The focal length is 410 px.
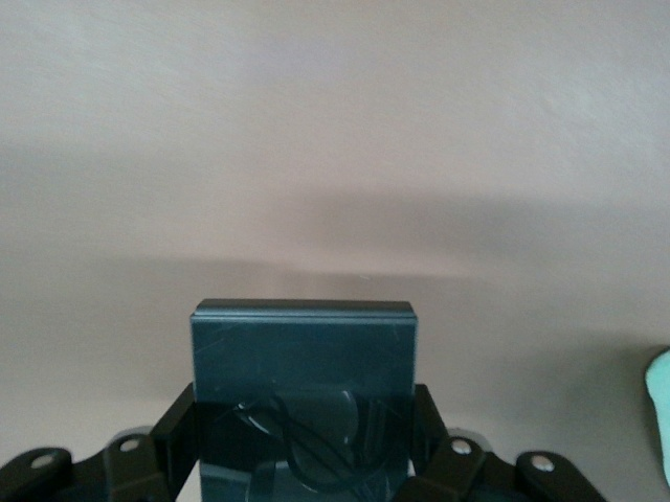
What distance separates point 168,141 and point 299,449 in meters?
0.154

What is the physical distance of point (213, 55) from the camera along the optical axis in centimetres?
18.9

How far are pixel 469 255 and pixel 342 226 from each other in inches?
2.83

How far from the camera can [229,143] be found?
7.88 inches

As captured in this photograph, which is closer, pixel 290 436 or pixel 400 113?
pixel 290 436

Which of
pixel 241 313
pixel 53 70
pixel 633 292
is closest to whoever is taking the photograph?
pixel 241 313

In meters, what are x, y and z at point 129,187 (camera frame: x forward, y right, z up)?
(0.203, -0.105, 0.033)

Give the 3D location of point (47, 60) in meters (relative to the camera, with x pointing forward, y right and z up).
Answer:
(0.186, -0.134, 0.089)

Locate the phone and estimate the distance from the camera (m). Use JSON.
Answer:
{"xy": [304, 345], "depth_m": 0.125}

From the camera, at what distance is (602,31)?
0.195 meters

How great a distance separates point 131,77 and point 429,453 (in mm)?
201

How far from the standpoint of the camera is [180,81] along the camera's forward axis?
19.1 centimetres

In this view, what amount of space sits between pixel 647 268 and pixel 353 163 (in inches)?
7.07

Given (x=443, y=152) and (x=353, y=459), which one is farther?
(x=443, y=152)

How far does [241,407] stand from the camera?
0.423 feet

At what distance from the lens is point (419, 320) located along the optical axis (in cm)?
23.1

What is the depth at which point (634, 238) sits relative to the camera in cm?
22.5

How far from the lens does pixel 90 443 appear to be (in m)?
0.242
